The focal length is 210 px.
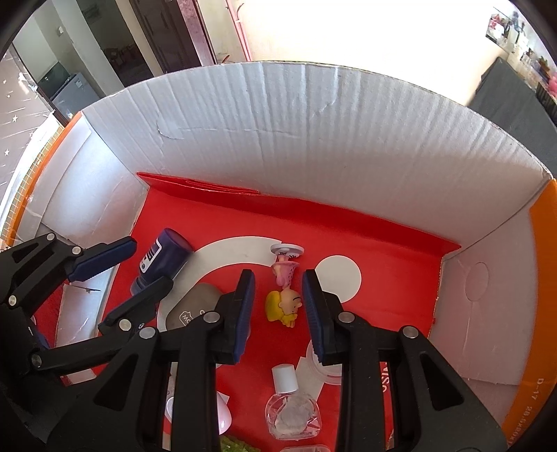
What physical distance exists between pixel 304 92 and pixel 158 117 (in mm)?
82

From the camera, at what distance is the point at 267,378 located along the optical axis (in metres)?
0.11

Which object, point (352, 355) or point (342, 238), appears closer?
point (352, 355)

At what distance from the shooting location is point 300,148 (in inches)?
3.68

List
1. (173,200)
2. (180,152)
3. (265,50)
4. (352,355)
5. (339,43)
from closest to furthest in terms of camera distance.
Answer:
(352,355)
(180,152)
(173,200)
(339,43)
(265,50)

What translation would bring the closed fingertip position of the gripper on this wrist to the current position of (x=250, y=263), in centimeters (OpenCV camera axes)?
(-1.9, -0.8, 1.5)

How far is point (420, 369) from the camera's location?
43 mm

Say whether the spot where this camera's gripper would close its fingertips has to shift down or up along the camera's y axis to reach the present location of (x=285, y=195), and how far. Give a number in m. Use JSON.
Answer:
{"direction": "up", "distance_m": 0.052}

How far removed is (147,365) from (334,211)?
0.392 ft

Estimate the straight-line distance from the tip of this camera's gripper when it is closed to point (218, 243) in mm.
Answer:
53

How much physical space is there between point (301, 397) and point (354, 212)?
11.9 cm

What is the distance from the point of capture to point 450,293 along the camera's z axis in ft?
0.33

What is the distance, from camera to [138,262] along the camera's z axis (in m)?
0.15

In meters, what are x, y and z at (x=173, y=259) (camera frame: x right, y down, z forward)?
(-0.067, 0.025, 0.128)

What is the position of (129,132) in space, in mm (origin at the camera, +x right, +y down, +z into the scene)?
(-100, -60, 111)

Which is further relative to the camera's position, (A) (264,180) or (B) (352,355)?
(A) (264,180)

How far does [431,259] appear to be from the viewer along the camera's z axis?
0.397 feet

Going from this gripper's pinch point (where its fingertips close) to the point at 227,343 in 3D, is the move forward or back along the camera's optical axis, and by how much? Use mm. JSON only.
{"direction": "back", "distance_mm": 63}

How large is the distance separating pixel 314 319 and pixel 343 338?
1.5 centimetres

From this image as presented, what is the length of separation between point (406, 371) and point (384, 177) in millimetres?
80

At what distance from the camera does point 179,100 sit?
0.08 meters

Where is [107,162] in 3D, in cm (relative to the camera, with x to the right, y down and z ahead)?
(-13.9, -4.9, 13.1)

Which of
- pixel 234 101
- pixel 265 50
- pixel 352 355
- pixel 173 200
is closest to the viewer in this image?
pixel 352 355

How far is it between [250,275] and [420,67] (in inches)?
45.33

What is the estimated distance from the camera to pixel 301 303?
0.12m

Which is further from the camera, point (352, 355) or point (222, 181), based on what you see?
point (222, 181)

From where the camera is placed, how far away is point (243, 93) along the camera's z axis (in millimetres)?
75
